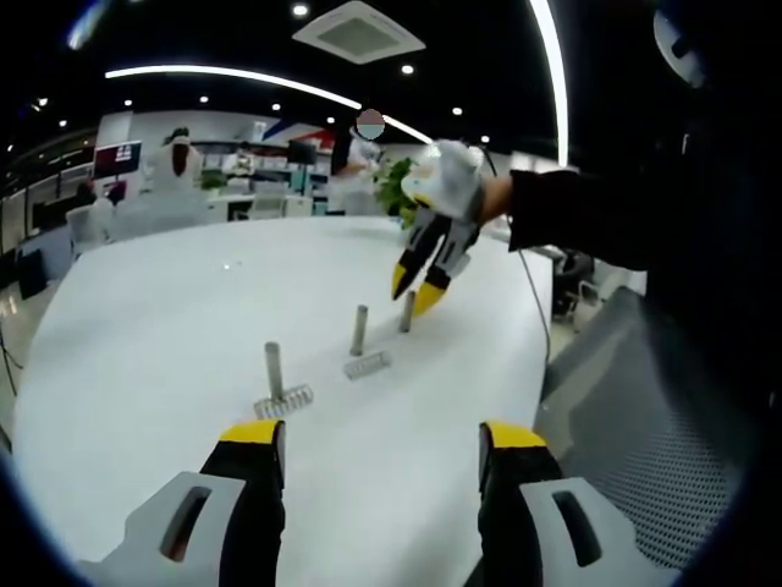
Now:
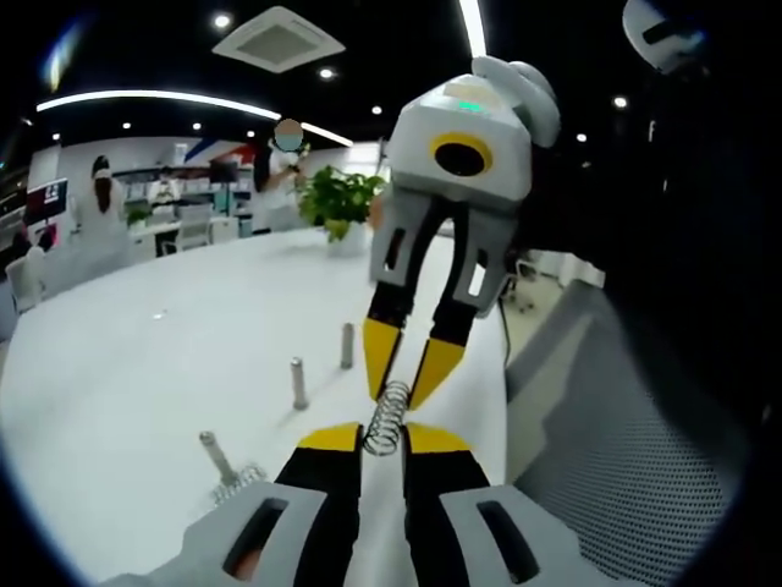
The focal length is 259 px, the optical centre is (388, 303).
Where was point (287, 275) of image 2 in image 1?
[358, 252]
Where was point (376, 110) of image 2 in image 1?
[457, 111]
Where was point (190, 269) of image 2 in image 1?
[261, 234]
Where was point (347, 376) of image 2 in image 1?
[402, 338]
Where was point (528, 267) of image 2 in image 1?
[590, 289]
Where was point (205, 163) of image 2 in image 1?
[284, 143]
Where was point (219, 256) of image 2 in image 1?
[291, 227]
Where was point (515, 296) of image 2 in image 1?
[573, 317]
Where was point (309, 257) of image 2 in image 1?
[381, 240]
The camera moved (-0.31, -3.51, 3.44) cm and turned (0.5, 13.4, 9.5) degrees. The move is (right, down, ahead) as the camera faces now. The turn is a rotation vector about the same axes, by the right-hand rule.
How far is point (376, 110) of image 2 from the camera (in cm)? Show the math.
Match in image 1: (457, 111)
Lens distortion: too large to triangulate
Estimated depth ≈ 358.1 cm
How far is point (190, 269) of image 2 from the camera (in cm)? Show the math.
Match in image 1: (261, 234)
Lens distortion: too large to triangulate
Estimated depth ≈ 64.4 cm
